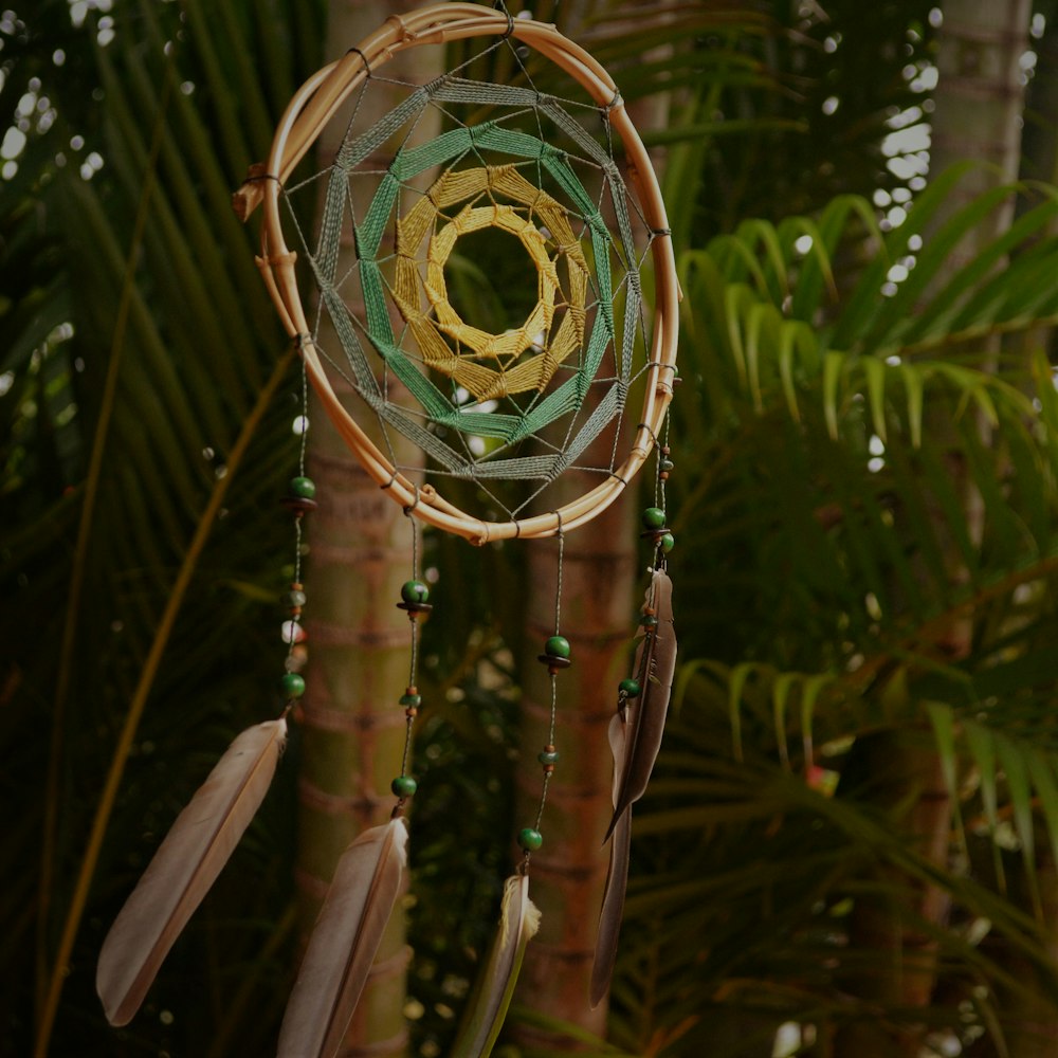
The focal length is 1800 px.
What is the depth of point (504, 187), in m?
0.903
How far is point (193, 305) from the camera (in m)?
1.171
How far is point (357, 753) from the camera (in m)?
1.092
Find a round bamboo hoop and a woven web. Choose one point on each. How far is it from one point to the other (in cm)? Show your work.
Round bamboo hoop: at (287, 291), depth ≈ 81.3 cm
Woven web: at (441, 332), depth ≈ 89.3 cm
Offset in the image plane ≈ 6.7 cm
Depth offset = 89.3 − 81.3 = 8.0 cm
Distance = √(offset in the image plane² + depth offset²) = √(6.7² + 8.0²) = 10.4 cm
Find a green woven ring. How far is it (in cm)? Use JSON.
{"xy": [412, 366], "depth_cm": 88.6}
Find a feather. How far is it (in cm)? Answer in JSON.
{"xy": [184, 869], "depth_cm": 83.5}
